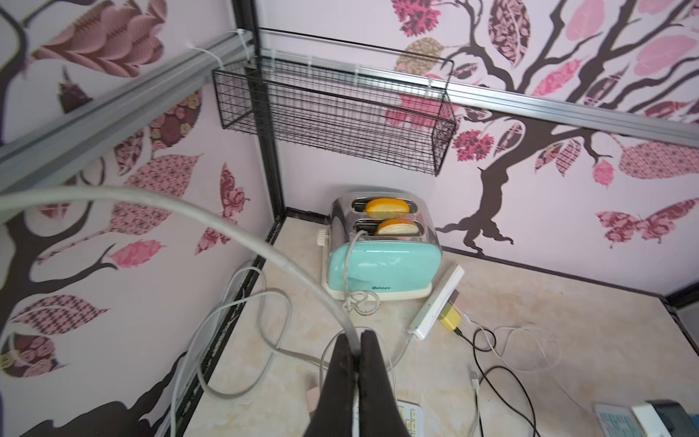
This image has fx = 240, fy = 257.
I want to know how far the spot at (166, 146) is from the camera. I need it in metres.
0.351 m

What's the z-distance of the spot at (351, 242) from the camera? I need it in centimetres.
47.4 cm

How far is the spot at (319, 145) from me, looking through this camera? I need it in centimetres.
61.8 cm

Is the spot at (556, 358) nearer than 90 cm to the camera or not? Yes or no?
yes

